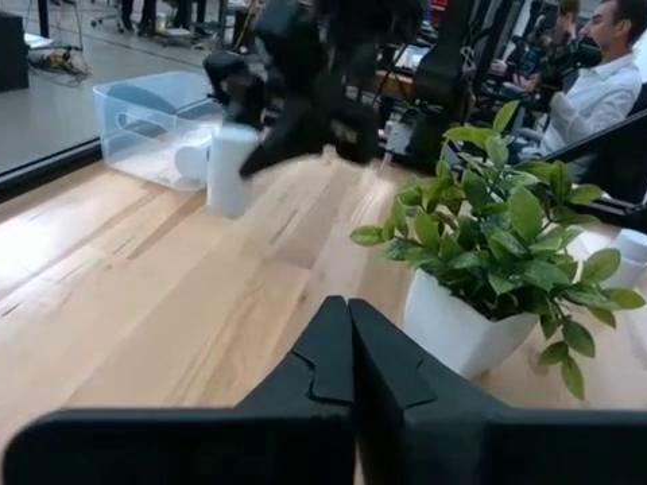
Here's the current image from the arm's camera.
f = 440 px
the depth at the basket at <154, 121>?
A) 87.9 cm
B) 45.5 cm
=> B
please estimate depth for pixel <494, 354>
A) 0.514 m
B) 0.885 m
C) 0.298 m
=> C
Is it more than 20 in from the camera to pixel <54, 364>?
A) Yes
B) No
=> B
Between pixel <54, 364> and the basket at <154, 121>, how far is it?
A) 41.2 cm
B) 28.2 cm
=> B
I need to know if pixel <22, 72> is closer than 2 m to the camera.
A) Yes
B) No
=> B
